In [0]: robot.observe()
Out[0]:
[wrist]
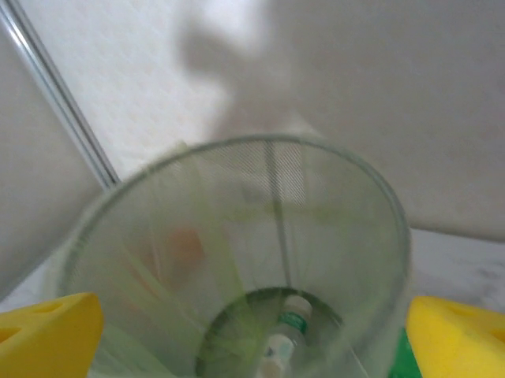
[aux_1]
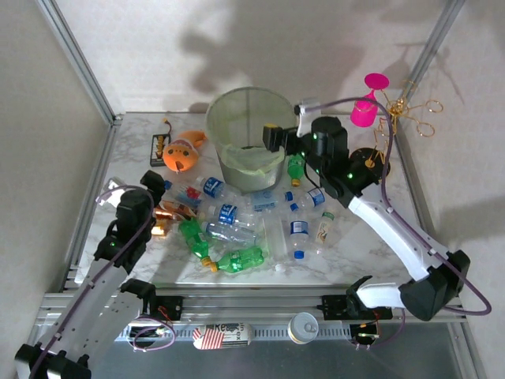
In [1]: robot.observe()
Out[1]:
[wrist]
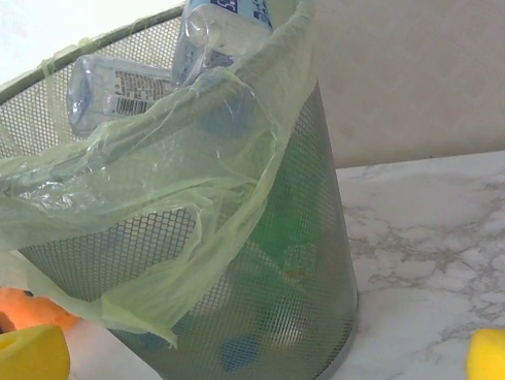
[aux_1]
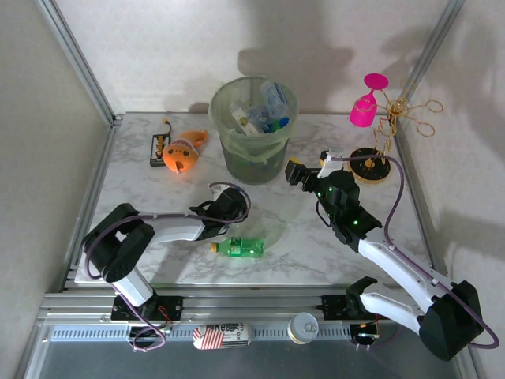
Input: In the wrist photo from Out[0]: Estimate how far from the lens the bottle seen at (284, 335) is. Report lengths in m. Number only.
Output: 0.409
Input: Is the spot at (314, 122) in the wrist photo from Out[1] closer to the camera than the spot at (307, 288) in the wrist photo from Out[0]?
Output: yes
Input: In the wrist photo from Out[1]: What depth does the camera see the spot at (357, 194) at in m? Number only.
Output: 0.522
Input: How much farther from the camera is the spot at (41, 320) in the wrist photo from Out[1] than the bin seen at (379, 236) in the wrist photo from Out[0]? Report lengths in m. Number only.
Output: 0.201
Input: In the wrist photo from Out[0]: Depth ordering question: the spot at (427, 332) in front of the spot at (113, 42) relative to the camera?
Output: yes
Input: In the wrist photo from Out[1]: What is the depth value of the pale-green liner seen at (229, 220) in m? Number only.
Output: 0.200
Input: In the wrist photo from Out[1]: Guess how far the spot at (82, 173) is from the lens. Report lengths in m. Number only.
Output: 0.159
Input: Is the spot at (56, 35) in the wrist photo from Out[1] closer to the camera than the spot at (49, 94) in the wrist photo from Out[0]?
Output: yes
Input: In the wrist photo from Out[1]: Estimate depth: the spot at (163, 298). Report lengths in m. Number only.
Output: 0.212
